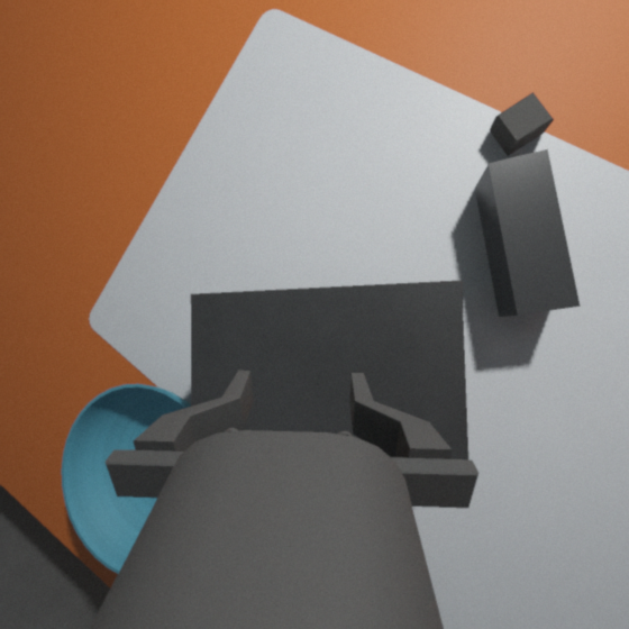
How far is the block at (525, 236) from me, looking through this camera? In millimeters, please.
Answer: 232 millimeters.
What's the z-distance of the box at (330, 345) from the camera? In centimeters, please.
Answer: 20.8 centimeters.
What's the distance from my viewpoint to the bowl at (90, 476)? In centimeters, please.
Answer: 33.7 centimeters.
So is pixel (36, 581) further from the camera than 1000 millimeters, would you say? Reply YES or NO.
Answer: NO.
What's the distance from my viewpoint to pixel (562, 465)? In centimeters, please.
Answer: 25.9 centimeters.
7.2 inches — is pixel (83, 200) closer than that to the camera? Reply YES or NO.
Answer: NO.
